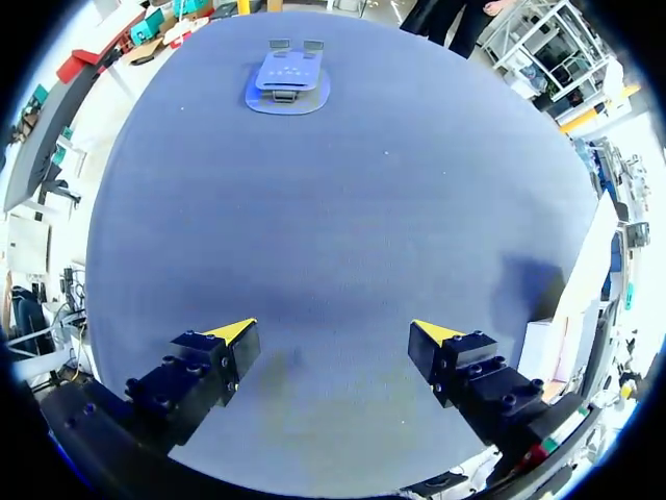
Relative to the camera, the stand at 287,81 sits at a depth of 157 millimeters.
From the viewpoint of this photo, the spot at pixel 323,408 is 147 millimeters away.
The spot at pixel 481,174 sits 199 millimeters from the camera.
